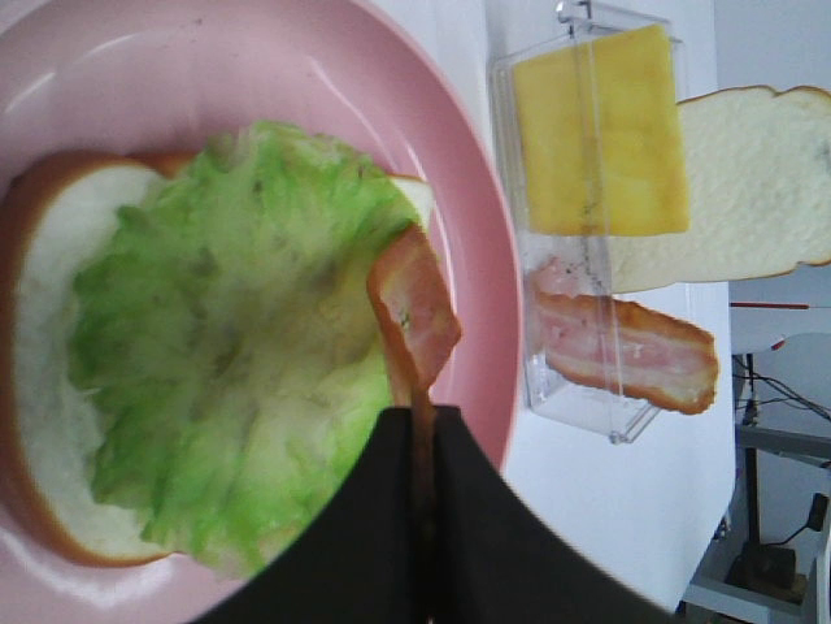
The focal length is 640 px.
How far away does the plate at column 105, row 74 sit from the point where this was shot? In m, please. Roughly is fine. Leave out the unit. 0.15
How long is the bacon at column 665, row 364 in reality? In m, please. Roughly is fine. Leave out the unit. 0.09
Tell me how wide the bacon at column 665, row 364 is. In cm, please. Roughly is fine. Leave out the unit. 4
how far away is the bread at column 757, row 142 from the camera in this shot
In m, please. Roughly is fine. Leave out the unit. 0.34
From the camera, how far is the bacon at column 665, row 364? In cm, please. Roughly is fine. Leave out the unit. 27
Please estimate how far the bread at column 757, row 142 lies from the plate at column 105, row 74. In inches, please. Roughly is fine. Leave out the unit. 12
